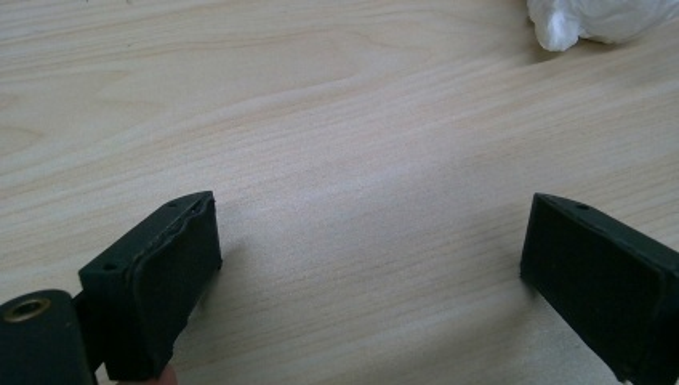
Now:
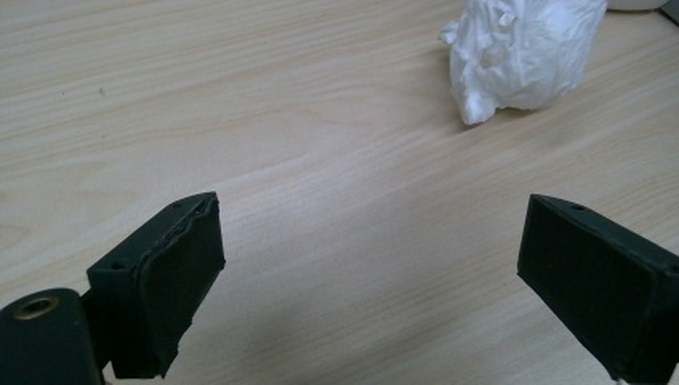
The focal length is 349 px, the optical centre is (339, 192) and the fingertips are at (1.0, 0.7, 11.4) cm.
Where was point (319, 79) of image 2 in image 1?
[371, 2]
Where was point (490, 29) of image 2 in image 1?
out of view
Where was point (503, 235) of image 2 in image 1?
[588, 173]
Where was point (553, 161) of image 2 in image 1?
[644, 99]
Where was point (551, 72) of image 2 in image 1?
out of view
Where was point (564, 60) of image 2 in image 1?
out of view
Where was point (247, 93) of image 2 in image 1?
[289, 11]
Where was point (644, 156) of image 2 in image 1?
out of view
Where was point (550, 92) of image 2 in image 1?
[655, 10]
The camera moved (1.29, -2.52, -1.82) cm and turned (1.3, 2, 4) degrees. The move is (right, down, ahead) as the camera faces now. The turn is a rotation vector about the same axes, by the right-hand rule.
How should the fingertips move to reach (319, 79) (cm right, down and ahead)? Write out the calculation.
Match in image 1: (371, 2)
Lens distortion: small
With the camera's turn undone = (371, 2) rotated by (-1.3, -2, -4) degrees = (346, 11)
Shift in y = 11 - 79 = -68 px
Pixels from centre = 11 - 192 = -181 px
Depth = (focal length * move down - pixels from centre * move ahead) / shift = (349 * (-2.52) - (-181) * (-1.82)) / (-68) = (-879.48 - 329.42) / (-68) = -1208.9 / (-68) = 17.8 cm
Right of the camera = (x - centre x) * depth / focal length = (319 - 339) * 17.8 / 349 = -1.0 cm
Down from the camera = (y - centre y) * depth / focal length = (79 - 192) * 17.8 / 349 = -5.8 cm
From the fingertips = (right, down, depth) - fingertips = (-1.0, -5.8, 17.8) - (1.0, 0.7, 11.4) = (-2.0, -6.5, 6.4) cm
Is that point where the fingertips would close? no
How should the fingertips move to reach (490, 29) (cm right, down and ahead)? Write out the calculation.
Match in image 1: out of view, so can't triangulate
Estimated depth ≈ 13.3 cm
Right of the camera = (x - centre x) * depth / focal length = (490 - 339) * 13.3 / 349 = 5.8 cm
Down from the camera = (y - centre y) * depth / focal length = (29 - 192) * 13.3 / 349 = -6.2 cm
From the fingertips = (right, down, depth) - fingertips = (5.8, -6.2, 13.3) - (1.0, 0.7, 11.4) = (4.8, -6.9, 1.9) cm
Is that point where the fingertips would close? no
